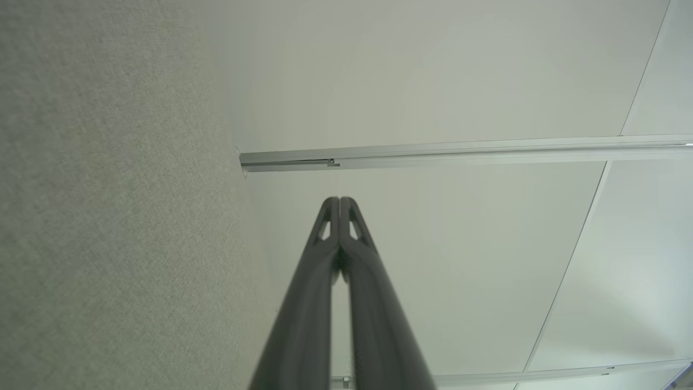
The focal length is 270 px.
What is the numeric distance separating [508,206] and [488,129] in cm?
26.4

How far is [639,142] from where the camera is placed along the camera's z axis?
2.323 feet

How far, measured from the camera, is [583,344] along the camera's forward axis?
1.134 m

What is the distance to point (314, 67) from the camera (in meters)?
0.614

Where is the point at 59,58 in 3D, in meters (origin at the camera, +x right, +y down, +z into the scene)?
(-0.163, -0.071, 0.141)

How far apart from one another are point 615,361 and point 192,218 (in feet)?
6.115

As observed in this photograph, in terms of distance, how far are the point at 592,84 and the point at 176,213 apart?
2.984 feet

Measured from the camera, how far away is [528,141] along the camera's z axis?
699 millimetres

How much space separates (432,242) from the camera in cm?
85.1

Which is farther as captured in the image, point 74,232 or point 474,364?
point 474,364

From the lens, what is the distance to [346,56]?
1.985 ft

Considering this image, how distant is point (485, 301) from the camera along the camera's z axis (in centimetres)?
97.6

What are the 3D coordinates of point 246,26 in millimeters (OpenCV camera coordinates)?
(-217, -345, 575)

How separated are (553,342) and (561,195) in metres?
0.788

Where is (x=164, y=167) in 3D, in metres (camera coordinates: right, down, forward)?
(-0.155, -0.014, 0.223)

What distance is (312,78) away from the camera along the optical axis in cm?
62.5

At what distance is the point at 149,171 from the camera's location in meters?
0.205

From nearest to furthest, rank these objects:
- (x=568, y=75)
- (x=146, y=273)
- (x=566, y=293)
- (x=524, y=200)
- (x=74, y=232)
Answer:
1. (x=74, y=232)
2. (x=146, y=273)
3. (x=568, y=75)
4. (x=524, y=200)
5. (x=566, y=293)

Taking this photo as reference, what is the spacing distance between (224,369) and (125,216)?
0.216 m

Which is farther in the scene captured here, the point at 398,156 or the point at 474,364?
the point at 474,364

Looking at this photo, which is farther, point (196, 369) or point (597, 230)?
point (597, 230)

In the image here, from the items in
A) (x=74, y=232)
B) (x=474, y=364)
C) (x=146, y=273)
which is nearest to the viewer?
(x=74, y=232)

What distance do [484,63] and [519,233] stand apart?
547mm
